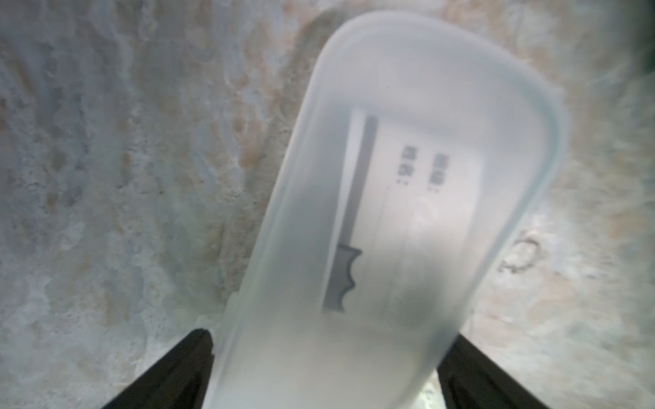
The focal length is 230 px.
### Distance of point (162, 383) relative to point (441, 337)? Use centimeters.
roughly 9.6 centimeters

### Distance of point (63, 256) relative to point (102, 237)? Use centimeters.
roughly 2.3 centimeters

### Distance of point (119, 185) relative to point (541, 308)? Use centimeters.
roughly 17.6 centimeters

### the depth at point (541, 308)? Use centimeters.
I'd say 9.4 centimeters.

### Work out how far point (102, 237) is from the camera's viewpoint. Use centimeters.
Close to 9.9 centimeters.

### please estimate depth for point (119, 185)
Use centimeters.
About 9.4 centimeters from the camera.

